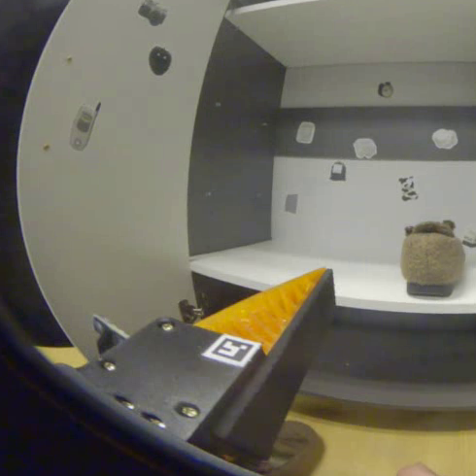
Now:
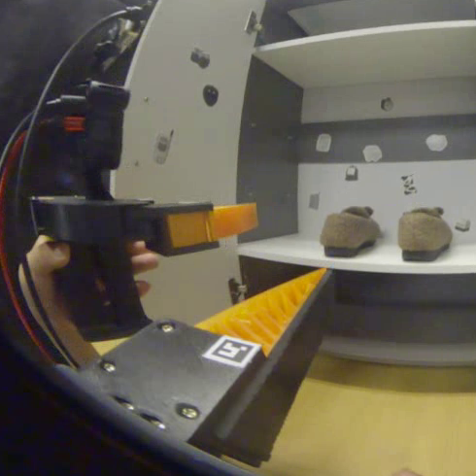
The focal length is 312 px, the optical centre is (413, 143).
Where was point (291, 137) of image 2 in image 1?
[267, 124]
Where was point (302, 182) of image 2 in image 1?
[277, 179]
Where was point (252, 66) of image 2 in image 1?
[222, 31]
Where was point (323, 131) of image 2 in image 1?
[306, 119]
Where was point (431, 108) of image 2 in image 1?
[439, 97]
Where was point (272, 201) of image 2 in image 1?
[238, 201]
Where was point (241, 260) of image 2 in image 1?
[194, 278]
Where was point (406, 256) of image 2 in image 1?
[410, 287]
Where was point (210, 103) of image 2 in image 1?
[158, 70]
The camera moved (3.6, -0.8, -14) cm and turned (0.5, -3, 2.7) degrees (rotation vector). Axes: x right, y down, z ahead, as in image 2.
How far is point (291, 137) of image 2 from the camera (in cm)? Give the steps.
Same point in image 1: (267, 124)
Lens distortion: too large to triangulate
Estimated depth ~ 74.2 cm
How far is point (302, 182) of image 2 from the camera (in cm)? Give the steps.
Same point in image 1: (277, 179)
Lens distortion: too large to triangulate
Estimated depth ~ 76.5 cm
